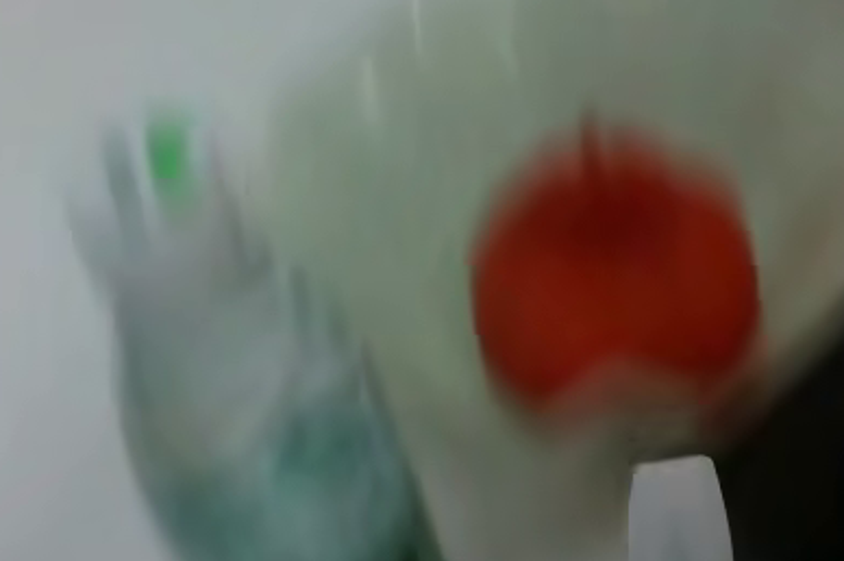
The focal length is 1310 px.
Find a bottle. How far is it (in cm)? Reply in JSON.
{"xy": [270, 468], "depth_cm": 27.3}
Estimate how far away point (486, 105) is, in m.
0.50
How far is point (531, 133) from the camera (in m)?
0.50
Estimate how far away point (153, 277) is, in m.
0.25
